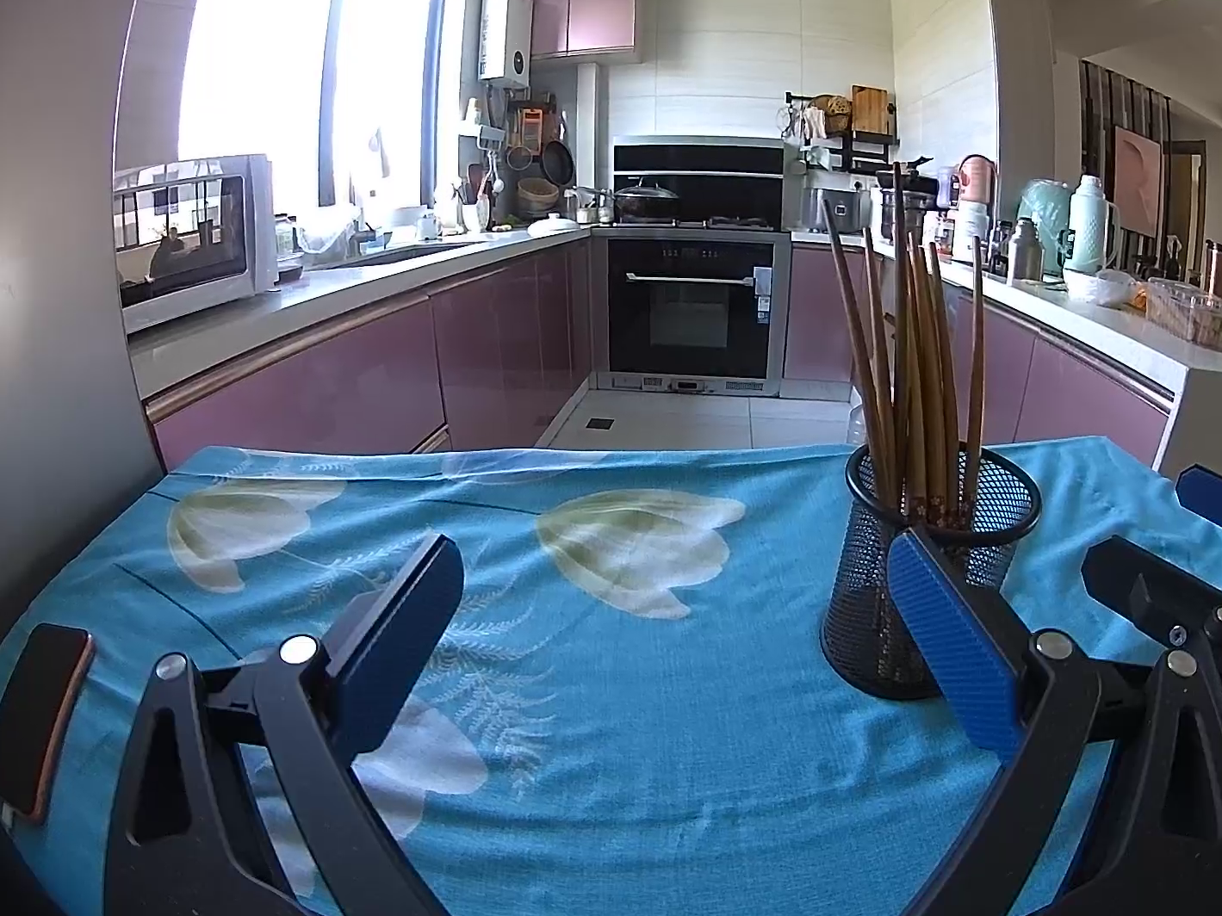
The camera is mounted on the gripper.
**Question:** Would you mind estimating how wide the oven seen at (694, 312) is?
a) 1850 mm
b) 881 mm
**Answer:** b)

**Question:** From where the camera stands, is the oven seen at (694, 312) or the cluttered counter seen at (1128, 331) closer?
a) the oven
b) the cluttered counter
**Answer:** b)

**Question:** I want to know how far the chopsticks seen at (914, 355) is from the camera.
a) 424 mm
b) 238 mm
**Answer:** b)

